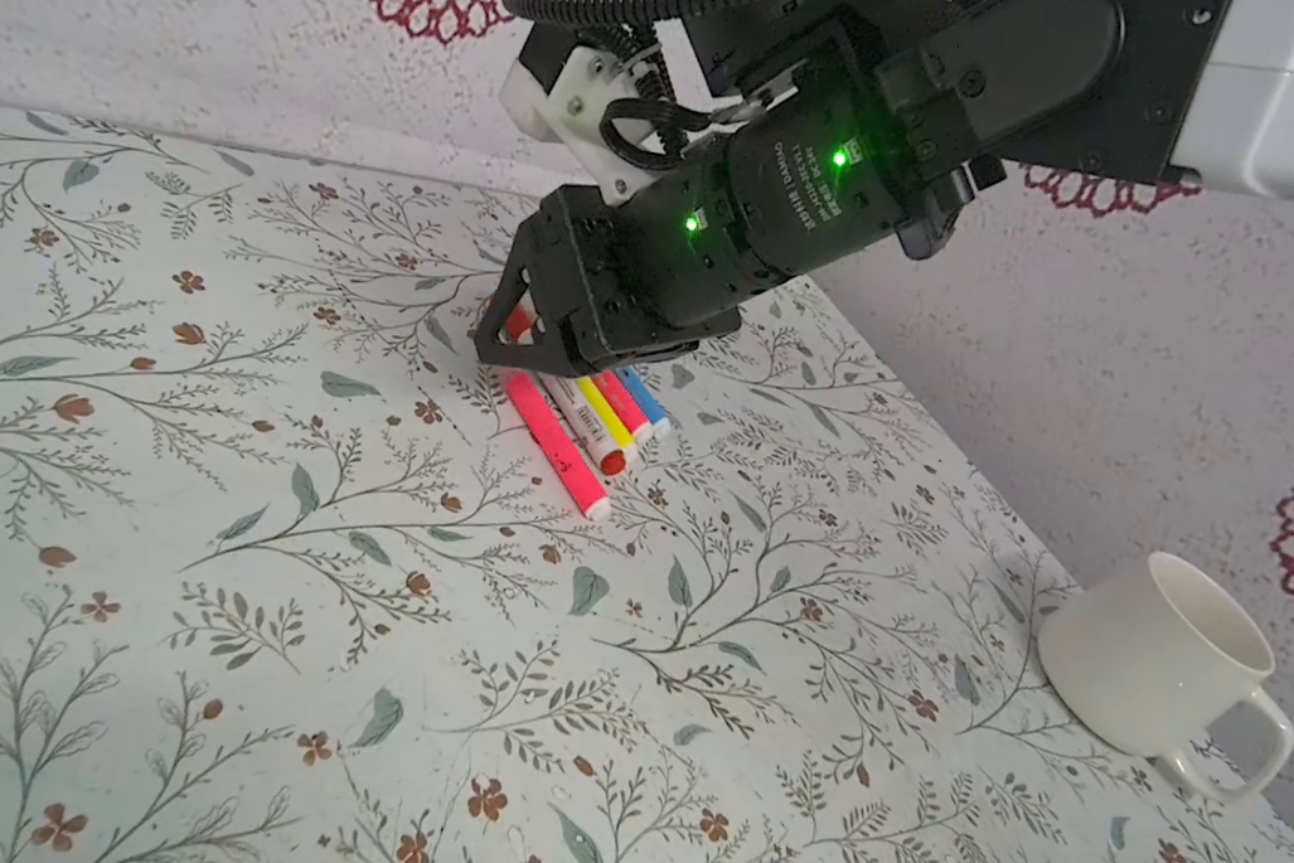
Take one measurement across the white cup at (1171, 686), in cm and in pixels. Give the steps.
Real size: about 11.1 cm
Endpoints: (1113, 745), (1246, 612)
Apparent size = sqrt((1246 - 1113)^2 + (745 - 612)^2) = 188 px
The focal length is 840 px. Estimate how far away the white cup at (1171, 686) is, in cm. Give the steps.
Depth = focal length * real size / apparent size = 840 * 11.1 / 188 = 49.6 cm
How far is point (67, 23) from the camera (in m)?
0.514
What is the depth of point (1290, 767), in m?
0.590
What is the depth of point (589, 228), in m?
0.338
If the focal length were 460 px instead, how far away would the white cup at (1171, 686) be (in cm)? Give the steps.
Depth = focal length * real size / apparent size = 460 * 11.1 / 188 = 27.2 cm
